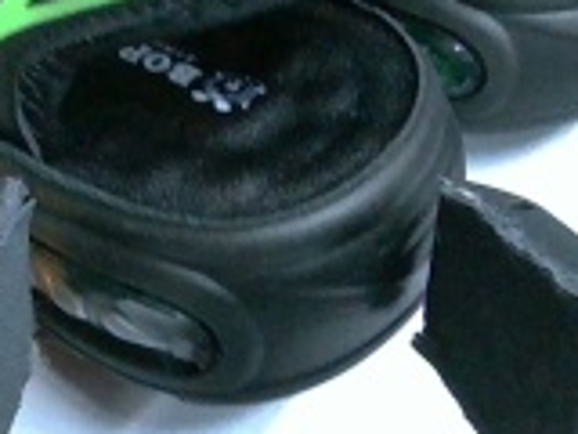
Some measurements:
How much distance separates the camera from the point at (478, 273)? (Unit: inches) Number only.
3.5
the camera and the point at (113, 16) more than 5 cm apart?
yes
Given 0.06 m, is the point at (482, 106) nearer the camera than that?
no
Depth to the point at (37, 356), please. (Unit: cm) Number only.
13.3
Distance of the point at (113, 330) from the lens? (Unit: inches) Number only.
4.5
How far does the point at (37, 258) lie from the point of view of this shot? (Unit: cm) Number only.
11.5
